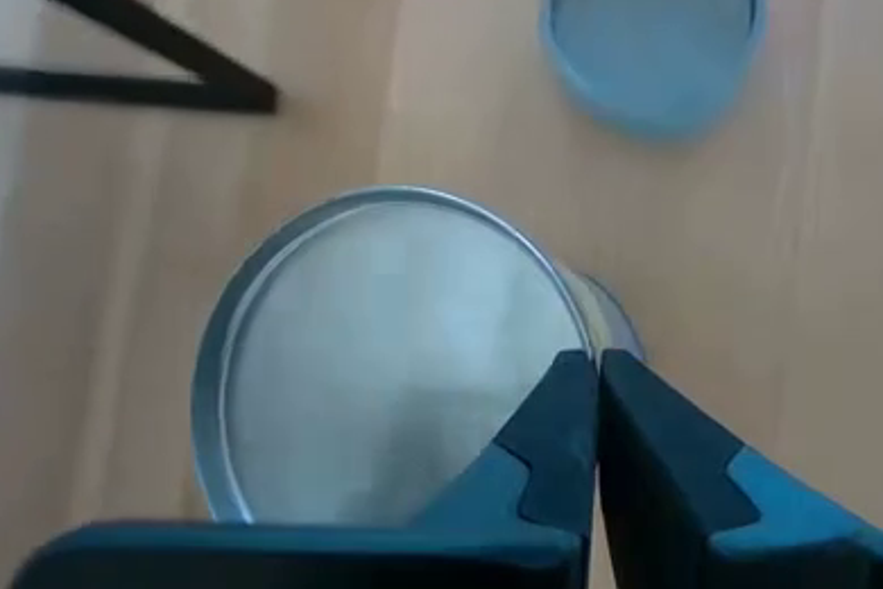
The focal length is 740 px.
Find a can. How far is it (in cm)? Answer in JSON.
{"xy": [397, 316], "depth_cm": 12.4}
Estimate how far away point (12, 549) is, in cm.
26.2
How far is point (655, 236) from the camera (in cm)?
23.7
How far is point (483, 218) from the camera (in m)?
0.123
